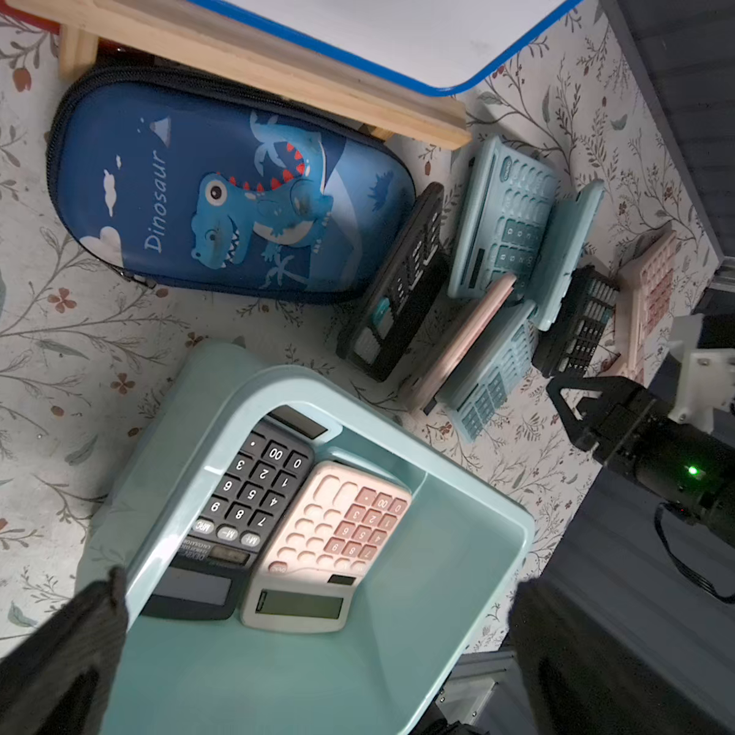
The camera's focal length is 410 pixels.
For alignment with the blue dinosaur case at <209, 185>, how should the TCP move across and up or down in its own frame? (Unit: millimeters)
left by 58 millimeters / up by 69 millimeters
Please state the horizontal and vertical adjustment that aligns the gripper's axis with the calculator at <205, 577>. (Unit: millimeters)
left by 80 millimeters / down by 182 millimeters
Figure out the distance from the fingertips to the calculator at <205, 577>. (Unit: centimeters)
24.6 centimeters
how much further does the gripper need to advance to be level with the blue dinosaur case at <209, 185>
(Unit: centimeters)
18.8 centimeters
